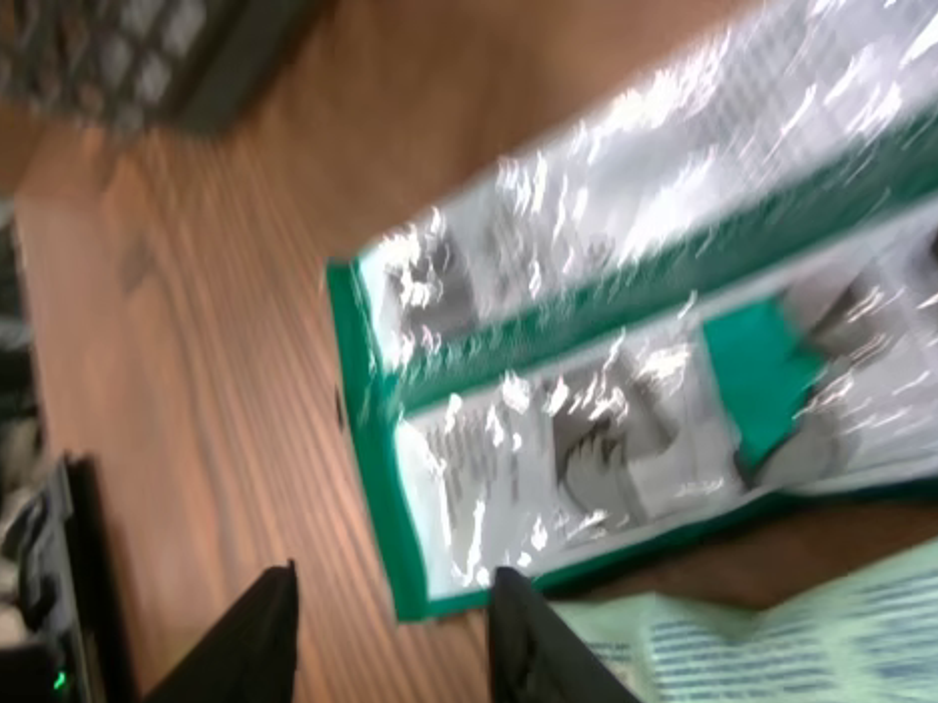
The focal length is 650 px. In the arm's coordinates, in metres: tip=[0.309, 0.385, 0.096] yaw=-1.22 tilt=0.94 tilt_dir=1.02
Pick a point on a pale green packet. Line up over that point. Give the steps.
Pale green packet: pixel (904, 641)
Where the gripper would land: (653, 568)
Error right in the image ≈ 0.053 m
Error up in the image ≈ -0.011 m
Image right, in the arm's axes = (cos(yaw), sin(yaw)) = (cos(-1.22), sin(-1.22)) = (0.344, -0.939)
Image up, in the arm's axes = (-sin(yaw), cos(yaw)) = (0.939, 0.344)
Move = error right × image right + error up × image up = 0.053 × (0.344, -0.939) + (-0.011) × (0.939, 0.344) = (0.008, -0.054) m
New position = tip + move = (0.309, 0.385) + (0.008, -0.054) = (0.317, 0.331) m
Distance to move = √(0.008² + (-0.054)²) = 0.055 m
Already lined up (within 0.02 m)? 0.055 ≥ 0.02, so no
